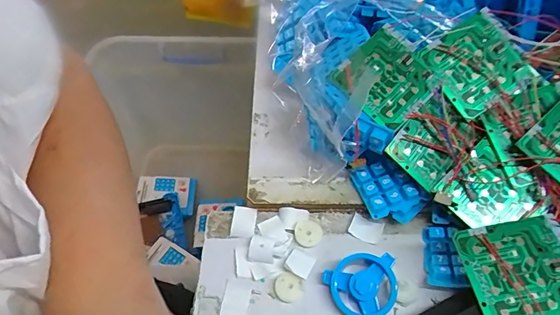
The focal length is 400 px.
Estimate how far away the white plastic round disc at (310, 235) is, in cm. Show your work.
Opposite edges: (294, 233), (323, 233)
Real size ~ 2.5 cm
Apparent size = 323 - 294 = 29 px
Depth = focal length * real size / apparent size = 400 * 2.5 / 29 = 34.5 cm
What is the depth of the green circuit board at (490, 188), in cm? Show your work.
Opposite edges: (477, 143), (545, 213)
Real size ~ 7.7 cm
Apparent size = sqrt((545 - 477)**2 + (213 - 143)**2) = 98 px
Depth = focal length * real size / apparent size = 400 * 7.7 / 98 = 31.4 cm
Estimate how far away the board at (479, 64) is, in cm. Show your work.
Opposite edges: (463, 20), (517, 94)
Real size ~ 7.7 cm
Apparent size = sqrt((517 - 463)**2 + (94 - 20)**2) = 92 px
Depth = focal length * real size / apparent size = 400 * 7.7 / 92 = 33.5 cm
